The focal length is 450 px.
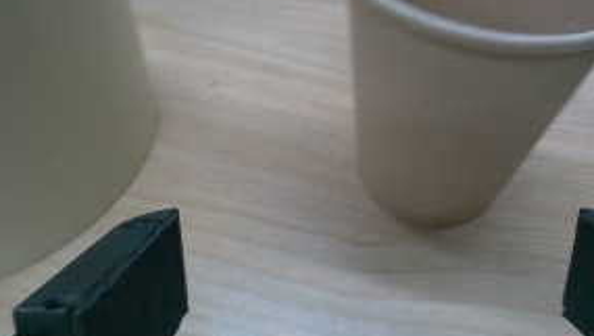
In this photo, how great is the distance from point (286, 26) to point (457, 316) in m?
0.160

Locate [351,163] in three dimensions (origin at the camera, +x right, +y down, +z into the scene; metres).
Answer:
(0.021, -0.001, 0.173)

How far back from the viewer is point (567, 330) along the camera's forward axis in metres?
0.129

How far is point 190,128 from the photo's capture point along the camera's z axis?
0.189m

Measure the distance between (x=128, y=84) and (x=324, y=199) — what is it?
80mm

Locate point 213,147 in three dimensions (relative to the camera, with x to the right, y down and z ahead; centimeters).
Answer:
(-3.2, -0.8, 18.2)

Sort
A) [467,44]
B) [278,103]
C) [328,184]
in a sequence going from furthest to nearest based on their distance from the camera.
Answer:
1. [278,103]
2. [328,184]
3. [467,44]

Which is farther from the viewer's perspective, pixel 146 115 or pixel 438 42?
pixel 146 115

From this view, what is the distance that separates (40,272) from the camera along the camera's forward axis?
0.497 feet

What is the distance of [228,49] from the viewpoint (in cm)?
22.0

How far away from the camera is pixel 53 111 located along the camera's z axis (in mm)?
134

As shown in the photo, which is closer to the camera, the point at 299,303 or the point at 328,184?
the point at 299,303

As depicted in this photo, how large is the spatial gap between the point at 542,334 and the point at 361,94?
0.298 feet

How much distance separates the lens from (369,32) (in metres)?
0.105

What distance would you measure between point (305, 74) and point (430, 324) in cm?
12.2

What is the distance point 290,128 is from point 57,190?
3.36 inches

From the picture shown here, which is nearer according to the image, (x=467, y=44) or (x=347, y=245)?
(x=467, y=44)

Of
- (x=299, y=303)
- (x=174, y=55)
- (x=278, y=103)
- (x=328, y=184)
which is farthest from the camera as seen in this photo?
(x=174, y=55)

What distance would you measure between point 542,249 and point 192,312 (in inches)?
4.61

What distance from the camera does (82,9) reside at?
139 mm

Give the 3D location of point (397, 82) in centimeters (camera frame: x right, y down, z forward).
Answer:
(2.4, -2.0, 10.8)

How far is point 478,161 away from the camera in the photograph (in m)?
0.119

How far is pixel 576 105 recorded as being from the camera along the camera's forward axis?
0.188 metres
